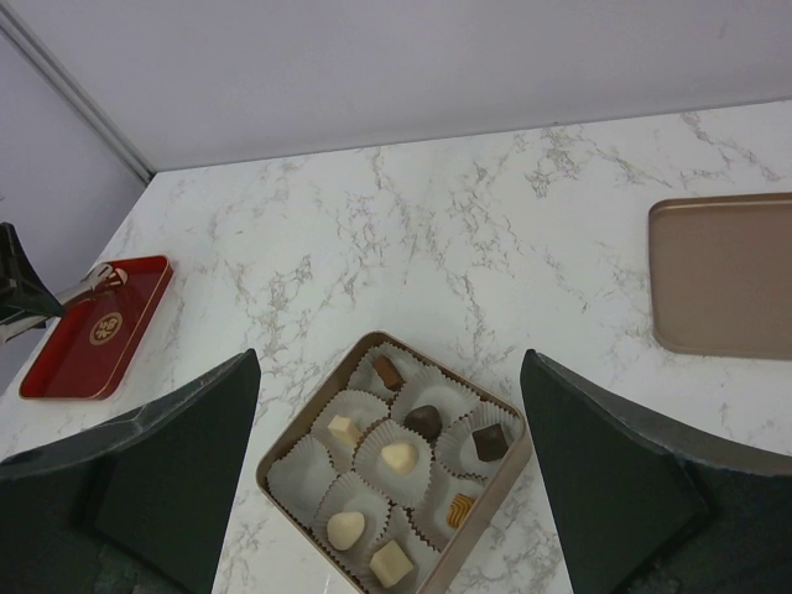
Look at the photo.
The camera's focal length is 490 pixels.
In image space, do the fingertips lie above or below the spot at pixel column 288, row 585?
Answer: above
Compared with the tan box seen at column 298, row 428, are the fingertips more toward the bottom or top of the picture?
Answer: top
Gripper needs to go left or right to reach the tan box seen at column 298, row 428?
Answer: left
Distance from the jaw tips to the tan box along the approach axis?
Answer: approximately 0.124 m
